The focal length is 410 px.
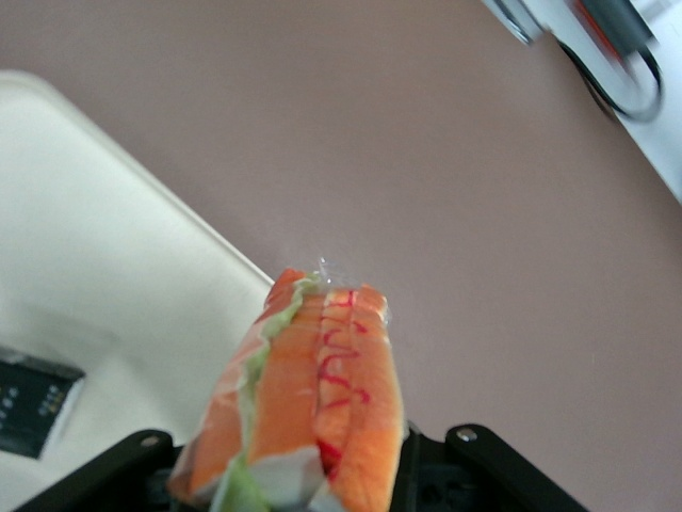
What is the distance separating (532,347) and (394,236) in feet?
0.552

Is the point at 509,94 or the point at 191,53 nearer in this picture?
the point at 191,53

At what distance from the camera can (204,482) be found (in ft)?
0.254

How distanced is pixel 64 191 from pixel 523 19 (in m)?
0.428

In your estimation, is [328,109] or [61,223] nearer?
[61,223]

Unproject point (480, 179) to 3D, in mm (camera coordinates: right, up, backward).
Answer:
(124, 71, -377)

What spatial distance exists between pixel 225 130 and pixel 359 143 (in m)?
0.110

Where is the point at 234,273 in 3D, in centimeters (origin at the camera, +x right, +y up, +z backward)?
(-8.6, -1.3, -31.8)

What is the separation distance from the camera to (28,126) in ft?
0.949

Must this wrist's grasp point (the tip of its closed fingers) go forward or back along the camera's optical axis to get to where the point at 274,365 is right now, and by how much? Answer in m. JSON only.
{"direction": "back", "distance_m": 0.057}

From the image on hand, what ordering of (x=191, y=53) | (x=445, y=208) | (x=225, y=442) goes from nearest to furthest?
1. (x=225, y=442)
2. (x=191, y=53)
3. (x=445, y=208)

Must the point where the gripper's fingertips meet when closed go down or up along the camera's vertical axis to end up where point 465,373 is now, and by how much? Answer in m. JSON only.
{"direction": "down", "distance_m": 0.050}

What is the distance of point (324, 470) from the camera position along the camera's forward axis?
0.257ft

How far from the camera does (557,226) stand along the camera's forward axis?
1.295 ft

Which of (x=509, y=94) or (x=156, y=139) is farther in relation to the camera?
(x=509, y=94)

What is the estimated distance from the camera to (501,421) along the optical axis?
1.207ft

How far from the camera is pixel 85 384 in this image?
0.290 meters

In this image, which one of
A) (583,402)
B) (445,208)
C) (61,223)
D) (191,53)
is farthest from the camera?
(583,402)

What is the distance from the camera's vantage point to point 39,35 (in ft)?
0.970

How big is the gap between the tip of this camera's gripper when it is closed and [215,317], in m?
0.182

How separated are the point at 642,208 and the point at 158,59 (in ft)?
1.561

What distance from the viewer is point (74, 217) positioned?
0.293 m

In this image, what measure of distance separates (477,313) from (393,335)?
0.082 meters

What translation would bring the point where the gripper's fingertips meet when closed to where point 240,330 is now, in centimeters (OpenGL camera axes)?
(-7.2, -0.3, -16.2)

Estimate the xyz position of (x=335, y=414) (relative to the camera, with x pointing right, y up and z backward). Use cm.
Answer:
(-0.2, -3.3, -8.5)

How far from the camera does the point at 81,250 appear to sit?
0.293m

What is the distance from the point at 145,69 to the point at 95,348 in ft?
0.694
